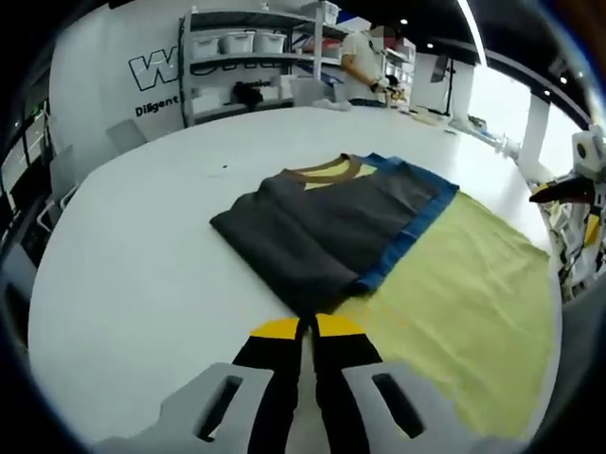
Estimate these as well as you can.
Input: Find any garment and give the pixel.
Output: (327, 232)
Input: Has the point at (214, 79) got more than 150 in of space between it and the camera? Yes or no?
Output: No
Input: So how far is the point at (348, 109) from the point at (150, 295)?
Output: 42 in
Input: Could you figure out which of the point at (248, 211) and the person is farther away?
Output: The person
